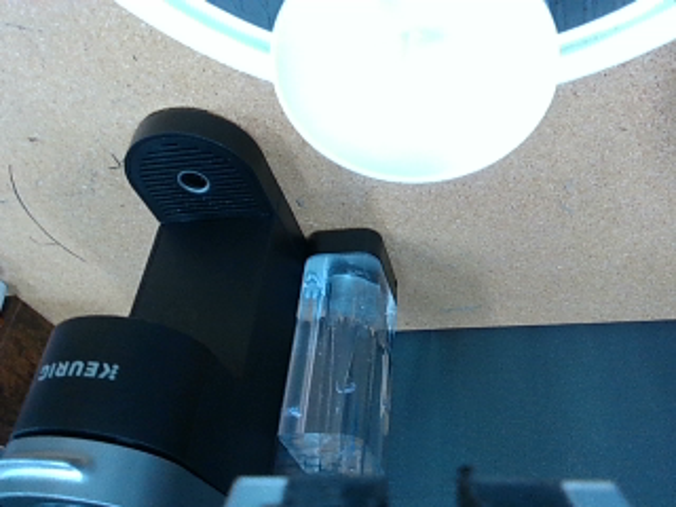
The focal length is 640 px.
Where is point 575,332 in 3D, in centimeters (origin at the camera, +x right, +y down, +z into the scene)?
(26.0, 9.2, 74.6)

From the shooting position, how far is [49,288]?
808 millimetres

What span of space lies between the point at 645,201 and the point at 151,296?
1.446 feet

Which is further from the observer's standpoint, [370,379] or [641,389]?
[641,389]

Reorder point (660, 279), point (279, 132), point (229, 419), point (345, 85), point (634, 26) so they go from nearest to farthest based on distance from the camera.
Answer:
point (345, 85)
point (634, 26)
point (229, 419)
point (279, 132)
point (660, 279)

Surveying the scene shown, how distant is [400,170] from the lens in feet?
0.630

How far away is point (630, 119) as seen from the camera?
497mm

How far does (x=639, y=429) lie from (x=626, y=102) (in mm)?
364

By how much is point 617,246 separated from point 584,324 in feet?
0.496

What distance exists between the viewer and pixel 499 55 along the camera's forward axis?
168mm

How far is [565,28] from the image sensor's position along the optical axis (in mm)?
238

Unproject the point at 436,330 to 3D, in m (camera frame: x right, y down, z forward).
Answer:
(0.107, 0.096, 0.794)

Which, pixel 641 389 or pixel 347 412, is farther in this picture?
pixel 641 389

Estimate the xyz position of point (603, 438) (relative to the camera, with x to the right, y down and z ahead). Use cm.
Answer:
(26.6, 19.5, 68.0)

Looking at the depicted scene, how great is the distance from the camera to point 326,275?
24.91 inches

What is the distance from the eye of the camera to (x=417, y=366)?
2.553ft

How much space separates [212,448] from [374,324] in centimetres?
21.5

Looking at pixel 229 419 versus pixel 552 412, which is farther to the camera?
pixel 552 412

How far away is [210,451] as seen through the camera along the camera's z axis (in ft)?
1.446

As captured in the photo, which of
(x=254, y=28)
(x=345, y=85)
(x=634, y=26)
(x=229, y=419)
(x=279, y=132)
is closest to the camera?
(x=345, y=85)

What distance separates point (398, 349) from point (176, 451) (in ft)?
1.406

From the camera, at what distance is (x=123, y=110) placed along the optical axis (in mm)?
546

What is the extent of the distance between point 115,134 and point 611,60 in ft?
1.478
